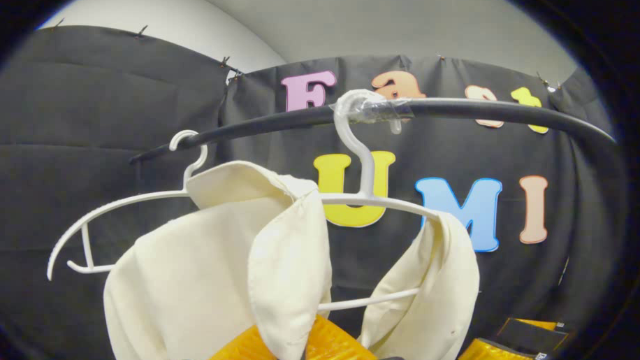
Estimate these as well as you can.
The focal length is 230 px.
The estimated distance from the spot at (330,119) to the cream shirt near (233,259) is 135 mm.
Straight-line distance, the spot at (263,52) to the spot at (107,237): 2612 mm.
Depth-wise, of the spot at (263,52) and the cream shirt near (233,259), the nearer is the cream shirt near (233,259).
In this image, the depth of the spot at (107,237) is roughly 512 mm.
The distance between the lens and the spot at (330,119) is 169 mm.
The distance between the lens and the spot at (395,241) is 742 mm.
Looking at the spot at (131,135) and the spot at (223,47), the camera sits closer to the spot at (131,135).
